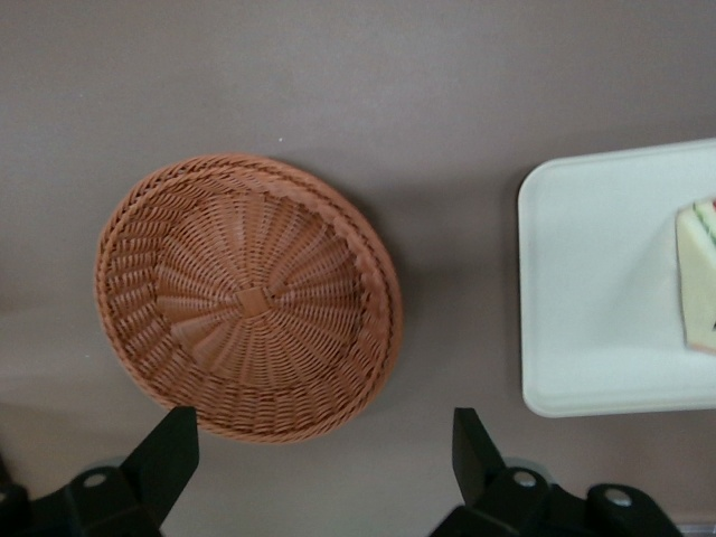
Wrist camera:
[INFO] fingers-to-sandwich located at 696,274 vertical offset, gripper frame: 1.2 cm up
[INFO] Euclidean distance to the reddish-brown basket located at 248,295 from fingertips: 30.0 cm
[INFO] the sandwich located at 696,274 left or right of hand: Right
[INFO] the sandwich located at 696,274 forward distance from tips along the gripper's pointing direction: 24.4 cm
